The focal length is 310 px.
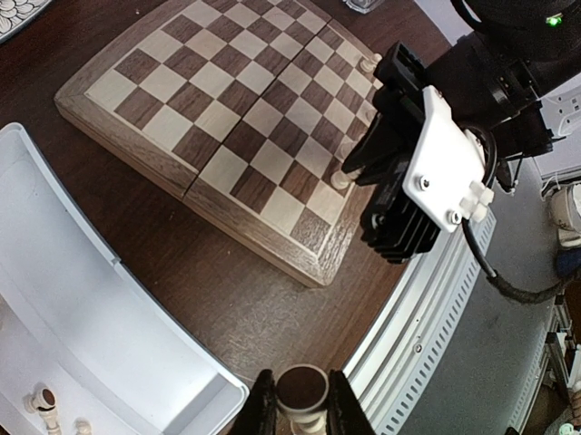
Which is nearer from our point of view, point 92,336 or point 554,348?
point 92,336

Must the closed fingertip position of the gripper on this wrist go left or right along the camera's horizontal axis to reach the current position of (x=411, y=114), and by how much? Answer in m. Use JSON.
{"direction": "right", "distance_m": 0.064}

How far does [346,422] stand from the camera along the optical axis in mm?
62

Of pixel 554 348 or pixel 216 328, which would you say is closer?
pixel 216 328

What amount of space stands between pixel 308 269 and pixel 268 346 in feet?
0.25

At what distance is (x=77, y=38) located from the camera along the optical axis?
20.5 cm

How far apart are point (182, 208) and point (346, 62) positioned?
0.24 m

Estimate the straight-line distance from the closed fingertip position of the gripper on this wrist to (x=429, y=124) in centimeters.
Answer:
12.4

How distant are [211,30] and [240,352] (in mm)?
296

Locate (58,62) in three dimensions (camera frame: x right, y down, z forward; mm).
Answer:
(-224, -152, 195)

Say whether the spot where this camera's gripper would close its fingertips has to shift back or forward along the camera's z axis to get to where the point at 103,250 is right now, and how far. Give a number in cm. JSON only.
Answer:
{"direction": "forward", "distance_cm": 7.6}

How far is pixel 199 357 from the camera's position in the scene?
0.22 meters

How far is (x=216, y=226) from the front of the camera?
24.1 centimetres

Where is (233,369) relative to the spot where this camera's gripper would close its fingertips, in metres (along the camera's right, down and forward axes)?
(-0.056, 0.068, 0.142)

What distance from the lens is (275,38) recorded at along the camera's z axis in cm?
27.5

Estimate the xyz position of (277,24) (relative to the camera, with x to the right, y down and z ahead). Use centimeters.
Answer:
(-2.3, -21.8, 28.0)

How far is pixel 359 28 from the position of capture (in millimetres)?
377

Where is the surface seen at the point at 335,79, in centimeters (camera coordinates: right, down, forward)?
(3.9, -15.8, 30.1)

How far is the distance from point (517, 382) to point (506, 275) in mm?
236

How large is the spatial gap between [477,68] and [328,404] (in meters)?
0.18

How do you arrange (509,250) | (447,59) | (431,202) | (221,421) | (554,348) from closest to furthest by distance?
(431,202)
(447,59)
(221,421)
(509,250)
(554,348)

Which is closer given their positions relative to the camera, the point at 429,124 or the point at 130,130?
the point at 429,124

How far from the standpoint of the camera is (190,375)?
0.703 ft

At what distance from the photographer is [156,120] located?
21.2 centimetres

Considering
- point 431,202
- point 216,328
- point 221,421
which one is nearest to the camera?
point 431,202

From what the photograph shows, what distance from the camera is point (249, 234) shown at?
234mm

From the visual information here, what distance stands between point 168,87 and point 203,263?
149 mm
